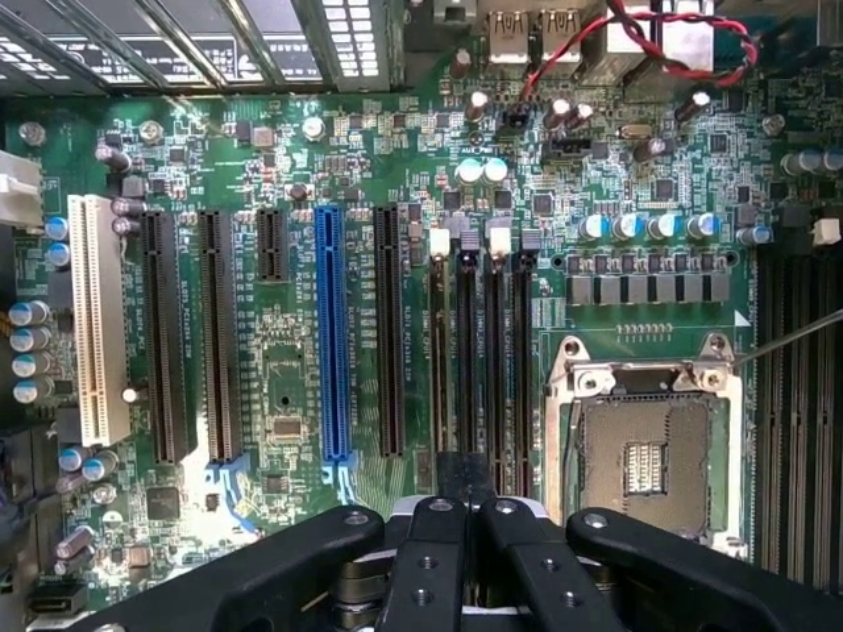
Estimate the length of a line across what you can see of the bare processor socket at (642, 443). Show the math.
Physical span ≈ 7.8 cm
Endpoints: (545, 443), (743, 443)
Apparent span = 743 - 545 = 198 px
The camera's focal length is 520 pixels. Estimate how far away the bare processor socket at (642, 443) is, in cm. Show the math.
Distance from the camera = focal length · physical span / apparent span = 520 · 7.8 / 198 = 20.5 cm
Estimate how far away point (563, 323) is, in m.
0.194
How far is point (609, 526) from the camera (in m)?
0.103
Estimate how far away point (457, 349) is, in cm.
19.2
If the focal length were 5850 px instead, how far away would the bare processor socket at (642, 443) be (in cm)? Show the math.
Distance from the camera = focal length · physical span / apparent span = 5850 · 7.8 / 198 = 230.5 cm
